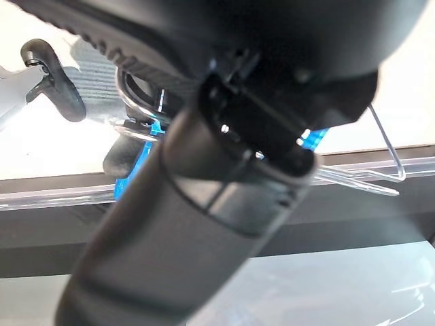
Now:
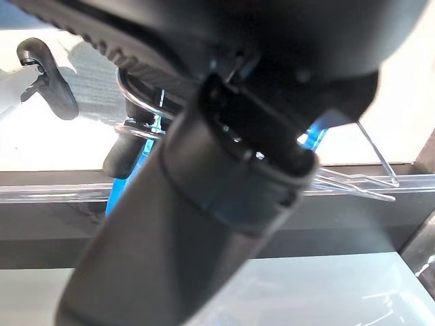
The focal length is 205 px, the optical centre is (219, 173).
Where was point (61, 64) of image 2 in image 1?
[66, 64]
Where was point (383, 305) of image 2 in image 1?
[413, 299]
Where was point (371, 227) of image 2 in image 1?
[397, 216]
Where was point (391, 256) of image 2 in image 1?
[421, 246]
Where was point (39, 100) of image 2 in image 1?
[45, 101]
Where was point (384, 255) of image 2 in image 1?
[413, 245]
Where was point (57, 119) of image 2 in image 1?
[64, 121]
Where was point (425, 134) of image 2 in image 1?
out of view
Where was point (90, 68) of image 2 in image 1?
[95, 66]
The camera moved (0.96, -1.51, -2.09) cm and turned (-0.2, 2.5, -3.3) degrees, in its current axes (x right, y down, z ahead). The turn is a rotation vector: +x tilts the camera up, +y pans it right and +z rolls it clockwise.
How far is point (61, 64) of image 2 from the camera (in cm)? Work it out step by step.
In image 1: (66, 64)
Lens distortion: small
With the camera's turn undone = (66, 64) rotated by (0.2, -2.5, 3.3) degrees = (58, 50)
Disparity in y = 50 - 64 = -14 px
Pixels from centre = 50 - 173 = -123 px
Depth = (focal length * move down - pixels from centre * move ahead) / disparity = (205 * (-1.51) - (-123) * (-2.09)) / (-14) = (-309.55 - 257.07) / (-14) = -566.62 / (-14) = 40.5 cm
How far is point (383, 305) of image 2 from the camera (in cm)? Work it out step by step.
In image 1: (413, 299)
Lens distortion: small
With the camera's turn undone = (413, 299) rotated by (0.2, -2.5, 3.3) degrees = (389, 304)
Disparity in x = 389 - 383 = 6 px, too small to triangulate
Depth by eye: about 59.0 cm
